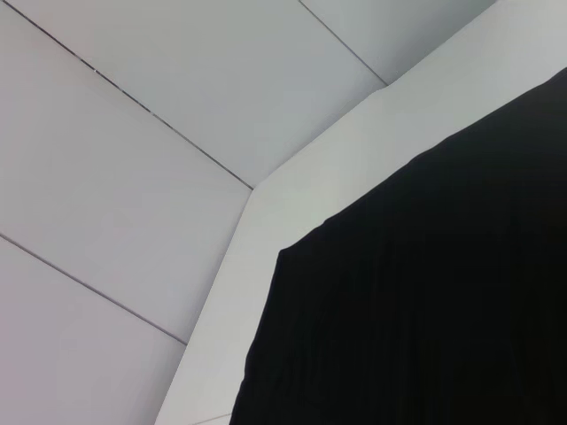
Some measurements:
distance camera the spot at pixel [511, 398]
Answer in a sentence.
The camera is 38.4 cm from the spot at pixel [511, 398].
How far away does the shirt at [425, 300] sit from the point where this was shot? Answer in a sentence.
The depth is 51.7 cm.
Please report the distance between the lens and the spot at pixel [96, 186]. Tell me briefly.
Somewhere near 102.6 cm.
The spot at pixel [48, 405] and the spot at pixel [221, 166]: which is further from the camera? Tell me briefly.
The spot at pixel [221, 166], by depth.
